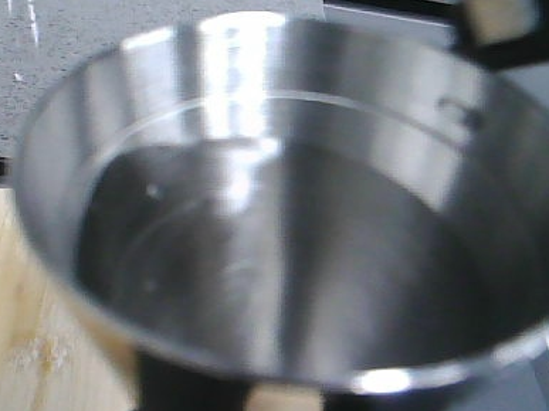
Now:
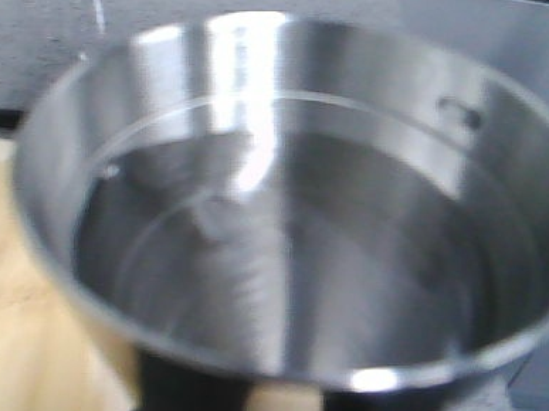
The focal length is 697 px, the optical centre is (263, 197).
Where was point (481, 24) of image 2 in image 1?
hidden
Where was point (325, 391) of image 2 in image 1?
on the gripper
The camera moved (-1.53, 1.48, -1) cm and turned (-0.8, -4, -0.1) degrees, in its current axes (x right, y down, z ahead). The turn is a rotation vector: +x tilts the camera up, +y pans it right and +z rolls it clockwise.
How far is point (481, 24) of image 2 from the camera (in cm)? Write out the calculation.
Same point in image 1: hidden, so can't triangulate
Depth ≈ 73.5 cm
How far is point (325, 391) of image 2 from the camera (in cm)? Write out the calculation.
Same point in image 1: it moves with the camera, so can't triangulate
Depth ≈ 5.2 cm
